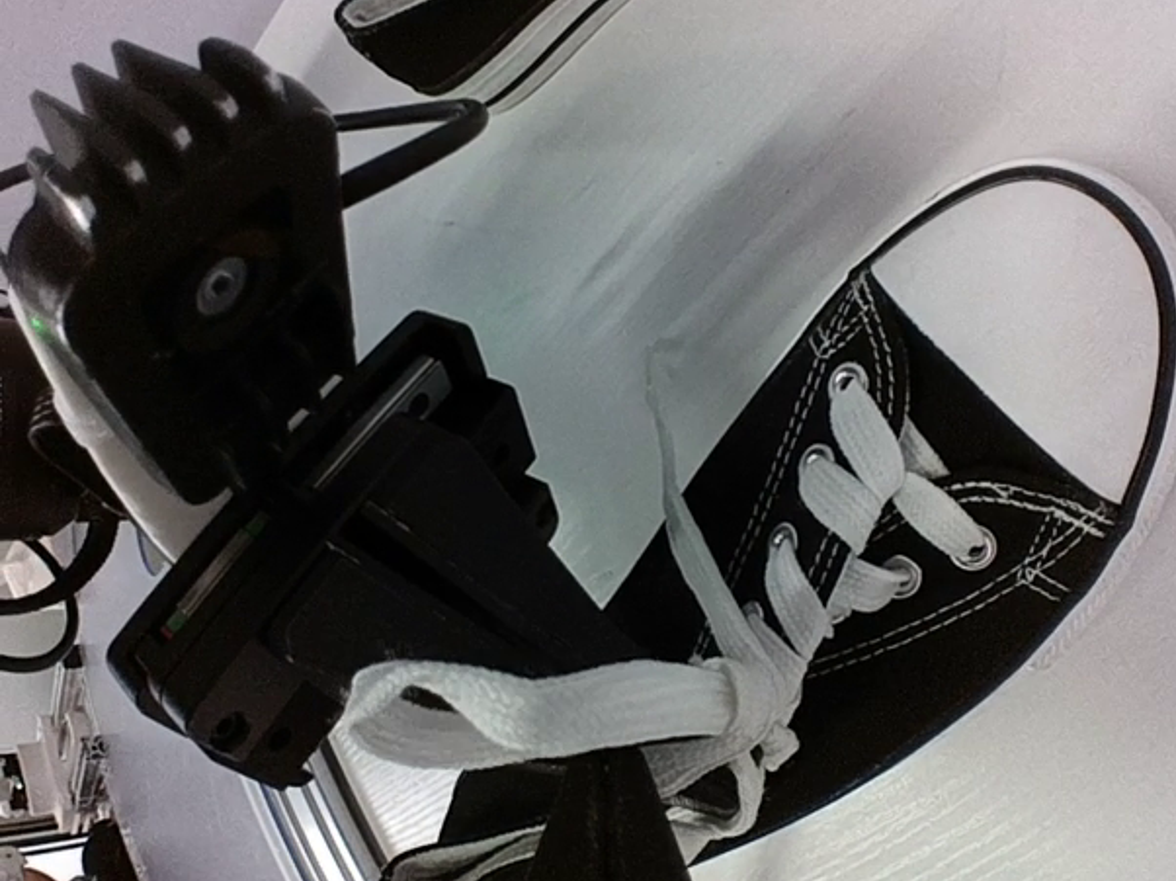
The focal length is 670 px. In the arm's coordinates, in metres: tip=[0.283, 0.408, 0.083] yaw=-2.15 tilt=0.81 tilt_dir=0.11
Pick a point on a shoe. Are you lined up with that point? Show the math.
Shoe: at (944, 477)
Where the gripper would land if lowered straight down: (799, 661)
Offset right in the picture ≈ 0.042 m
Offset up in the picture ≈ 0.044 m
Picture right, in the arm's axes = (cos(yaw), sin(yaw)) = (cos(-2.15), sin(-2.15)) = (-0.547, -0.837)
Picture up, in the arm's axes = (-sin(yaw), cos(yaw)) = (0.837, -0.547)
Move = offset right × picture right + offset up × picture up = 0.042 × (-0.547, -0.837) + 0.044 × (0.837, -0.547) = (0.014, -0.059) m
Target = tip + move = (0.283, 0.408) + (0.014, -0.059) = (0.297, 0.349) m
Length of the move = √(0.014² + (-0.059)²) = 0.061 m
Lined up (within 0.02 m)? 0.061 ≥ 0.02, so no
